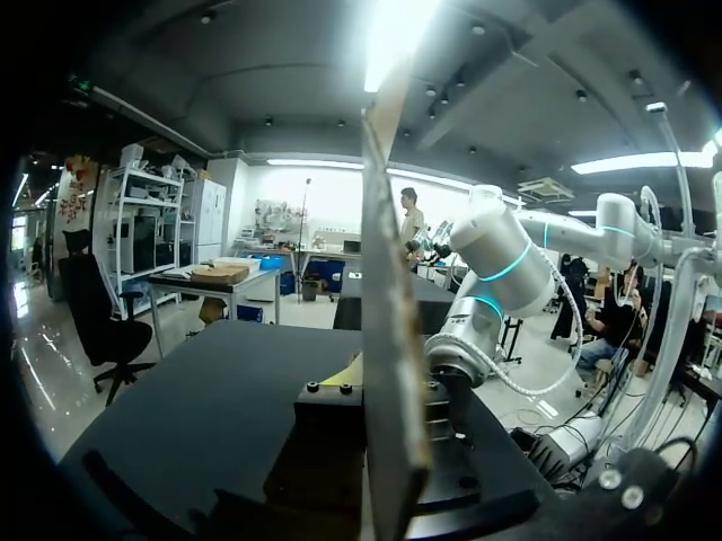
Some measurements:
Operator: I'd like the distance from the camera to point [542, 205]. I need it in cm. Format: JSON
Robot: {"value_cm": 445.7}
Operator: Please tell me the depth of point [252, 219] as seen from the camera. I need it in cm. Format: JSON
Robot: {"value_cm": 442.0}
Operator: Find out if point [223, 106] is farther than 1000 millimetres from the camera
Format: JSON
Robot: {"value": true}
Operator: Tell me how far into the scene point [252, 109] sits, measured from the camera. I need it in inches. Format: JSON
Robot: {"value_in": 119.5}
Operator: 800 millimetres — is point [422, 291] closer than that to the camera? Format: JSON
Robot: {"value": false}
